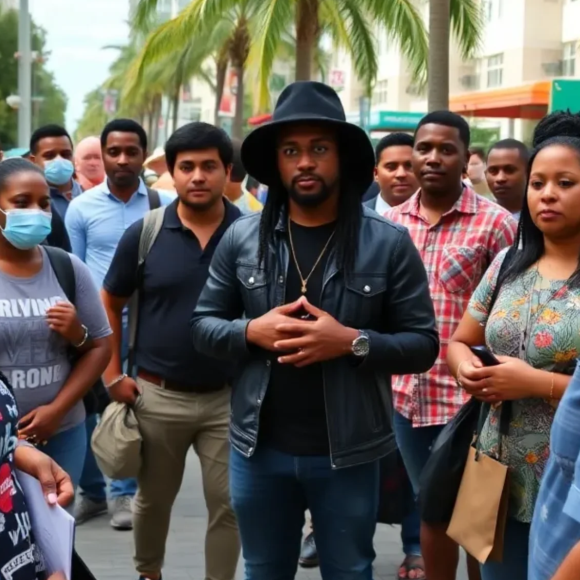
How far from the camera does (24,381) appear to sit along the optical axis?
415 centimetres

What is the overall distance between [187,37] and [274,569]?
14.9 metres

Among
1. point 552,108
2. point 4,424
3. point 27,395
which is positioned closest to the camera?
point 4,424

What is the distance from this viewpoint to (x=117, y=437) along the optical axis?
4.61 metres

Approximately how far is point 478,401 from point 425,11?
30.9m

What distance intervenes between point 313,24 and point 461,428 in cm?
1406

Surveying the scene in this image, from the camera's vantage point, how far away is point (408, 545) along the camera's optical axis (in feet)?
17.8

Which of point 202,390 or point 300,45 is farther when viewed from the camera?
point 300,45

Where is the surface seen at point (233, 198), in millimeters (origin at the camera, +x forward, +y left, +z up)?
(7431, 420, 685)

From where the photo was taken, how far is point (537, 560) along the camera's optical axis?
5.97 feet

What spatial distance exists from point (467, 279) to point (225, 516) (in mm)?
1567

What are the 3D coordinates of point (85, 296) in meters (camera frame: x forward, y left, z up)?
(4.30, 0.88, -0.03)

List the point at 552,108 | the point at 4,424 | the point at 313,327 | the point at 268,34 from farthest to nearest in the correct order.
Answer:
the point at 268,34
the point at 552,108
the point at 313,327
the point at 4,424

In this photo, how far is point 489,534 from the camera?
3317 millimetres

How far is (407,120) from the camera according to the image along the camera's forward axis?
1158 inches

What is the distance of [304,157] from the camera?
358 centimetres

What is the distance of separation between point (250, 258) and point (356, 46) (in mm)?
16813

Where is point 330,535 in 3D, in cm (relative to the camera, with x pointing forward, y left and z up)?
(352, -14, -86)

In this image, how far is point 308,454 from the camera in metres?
3.47

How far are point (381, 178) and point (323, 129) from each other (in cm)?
320

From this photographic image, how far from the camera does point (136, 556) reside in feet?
15.8

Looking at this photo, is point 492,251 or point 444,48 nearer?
point 492,251

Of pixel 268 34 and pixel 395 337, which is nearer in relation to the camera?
pixel 395 337
